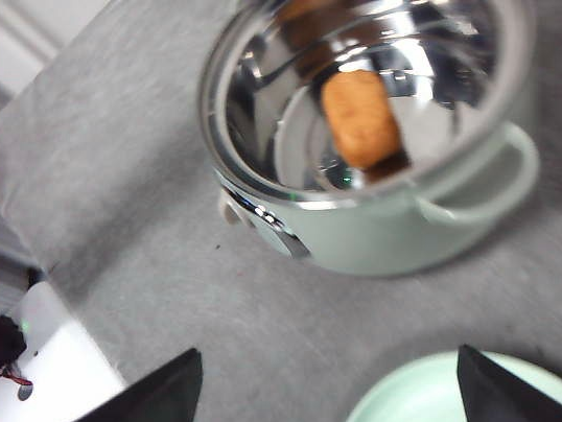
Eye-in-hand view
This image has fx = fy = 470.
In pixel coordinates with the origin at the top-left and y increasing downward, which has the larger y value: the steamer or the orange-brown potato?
the steamer

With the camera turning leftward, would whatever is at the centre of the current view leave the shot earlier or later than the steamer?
later

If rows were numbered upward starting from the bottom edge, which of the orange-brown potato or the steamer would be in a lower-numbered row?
the steamer

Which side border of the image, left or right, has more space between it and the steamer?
left

